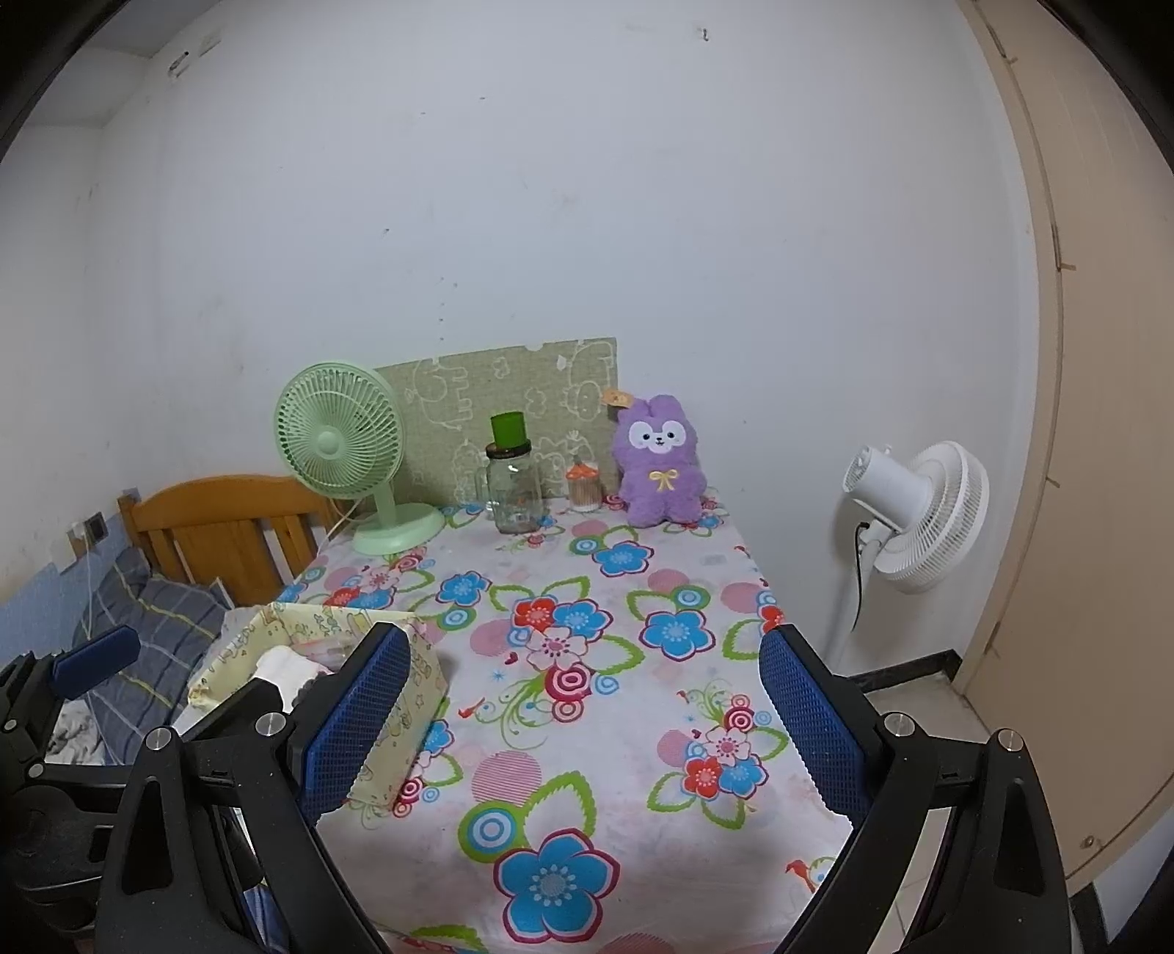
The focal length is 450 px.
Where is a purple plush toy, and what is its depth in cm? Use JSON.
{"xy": [660, 463], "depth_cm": 69.0}
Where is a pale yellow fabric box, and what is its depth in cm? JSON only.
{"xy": [400, 742], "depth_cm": 30.7}
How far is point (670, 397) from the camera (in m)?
0.758
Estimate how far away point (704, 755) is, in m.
0.317
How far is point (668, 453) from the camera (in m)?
0.692
